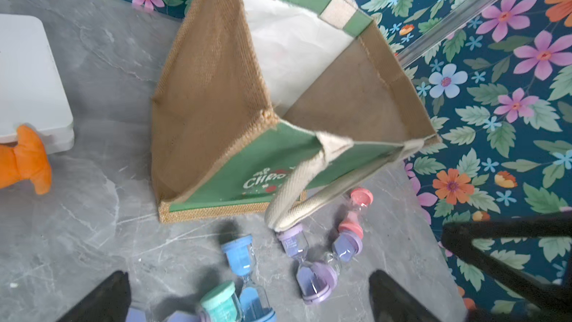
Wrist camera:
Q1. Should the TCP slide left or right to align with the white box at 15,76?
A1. left

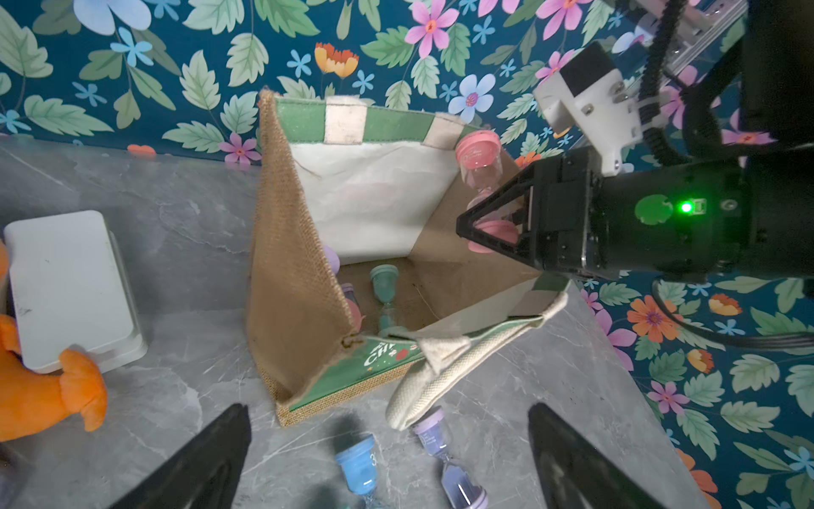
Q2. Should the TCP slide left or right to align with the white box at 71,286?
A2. left

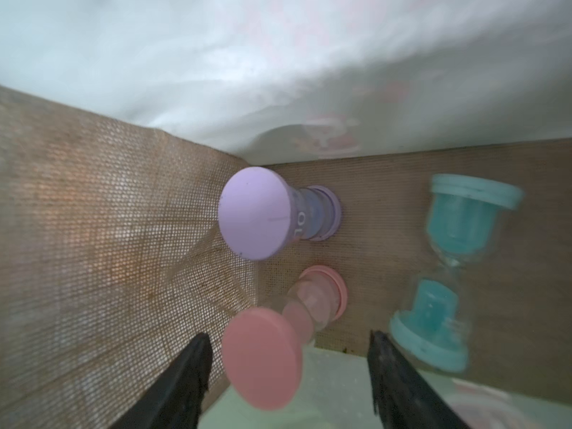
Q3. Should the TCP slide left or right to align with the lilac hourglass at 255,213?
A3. left

